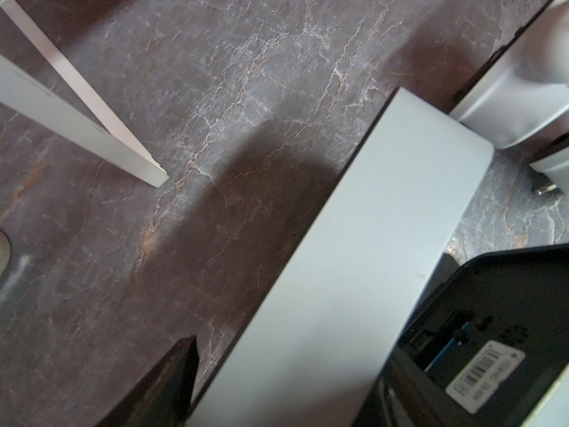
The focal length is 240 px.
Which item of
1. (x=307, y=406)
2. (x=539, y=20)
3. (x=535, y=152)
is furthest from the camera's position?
(x=535, y=152)

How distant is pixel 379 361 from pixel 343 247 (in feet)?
0.112

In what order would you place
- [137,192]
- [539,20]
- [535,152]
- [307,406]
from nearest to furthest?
[307,406]
[539,20]
[137,192]
[535,152]

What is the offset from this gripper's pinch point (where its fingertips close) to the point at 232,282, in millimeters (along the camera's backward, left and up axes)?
(-79, 37, 3)

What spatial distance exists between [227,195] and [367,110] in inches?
5.22

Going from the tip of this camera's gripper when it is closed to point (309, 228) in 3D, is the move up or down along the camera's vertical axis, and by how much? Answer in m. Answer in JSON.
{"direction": "up", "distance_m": 0.045}

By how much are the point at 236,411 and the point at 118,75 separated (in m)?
0.235

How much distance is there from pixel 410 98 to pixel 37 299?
253mm

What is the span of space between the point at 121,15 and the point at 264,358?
10.65 inches

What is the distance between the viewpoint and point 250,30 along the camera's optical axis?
20.5 cm

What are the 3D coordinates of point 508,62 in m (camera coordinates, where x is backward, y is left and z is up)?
(-0.133, -0.124, 0.078)

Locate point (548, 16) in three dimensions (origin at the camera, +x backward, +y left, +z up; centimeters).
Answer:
(-11.9, -13.1, 9.2)

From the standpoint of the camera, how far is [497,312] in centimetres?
11.9

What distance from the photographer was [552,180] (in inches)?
6.95

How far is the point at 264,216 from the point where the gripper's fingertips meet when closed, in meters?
0.101

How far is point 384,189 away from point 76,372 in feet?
0.725

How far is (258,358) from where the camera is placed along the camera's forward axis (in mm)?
74

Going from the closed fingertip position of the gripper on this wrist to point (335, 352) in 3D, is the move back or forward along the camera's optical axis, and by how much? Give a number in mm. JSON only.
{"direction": "back", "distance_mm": 21}

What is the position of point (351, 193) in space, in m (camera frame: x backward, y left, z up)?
(-0.083, -0.023, 0.007)

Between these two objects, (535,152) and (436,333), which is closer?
(436,333)

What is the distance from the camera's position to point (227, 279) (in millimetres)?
175

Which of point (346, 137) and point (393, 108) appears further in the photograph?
point (346, 137)

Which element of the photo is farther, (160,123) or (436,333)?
(160,123)

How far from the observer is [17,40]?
0.633ft

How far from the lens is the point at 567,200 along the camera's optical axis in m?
0.196

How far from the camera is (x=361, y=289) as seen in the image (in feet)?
0.254

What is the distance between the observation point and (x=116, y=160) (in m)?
0.128
